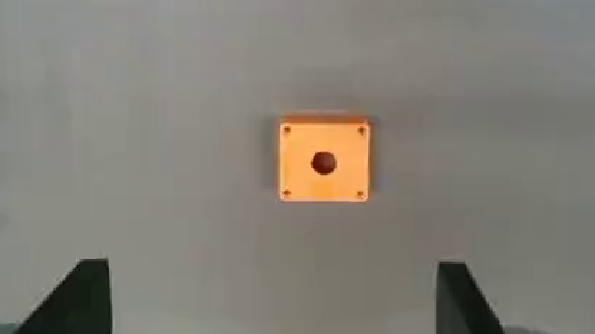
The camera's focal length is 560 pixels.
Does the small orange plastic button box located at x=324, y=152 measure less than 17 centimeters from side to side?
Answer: yes
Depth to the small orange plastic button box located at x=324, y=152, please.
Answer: About 48 centimeters from the camera.
